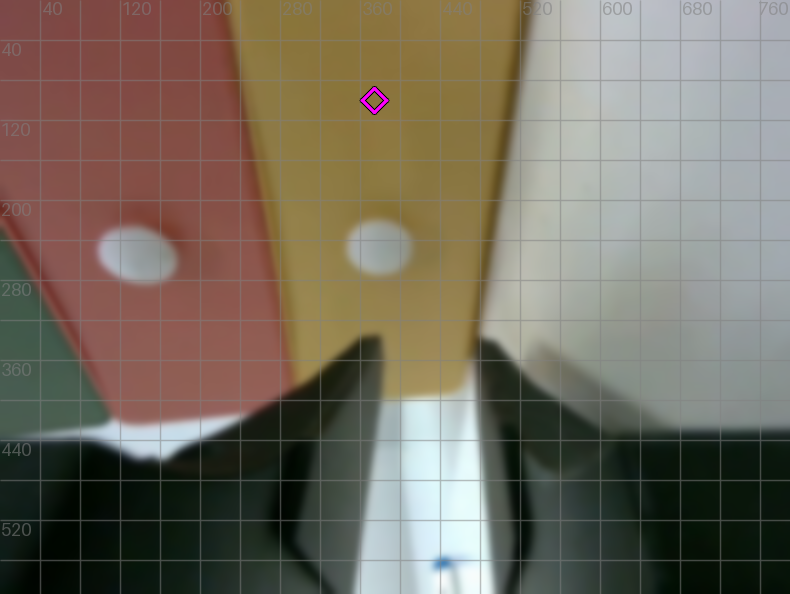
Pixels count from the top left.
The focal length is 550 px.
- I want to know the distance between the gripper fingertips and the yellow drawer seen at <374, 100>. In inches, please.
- 2.7 inches
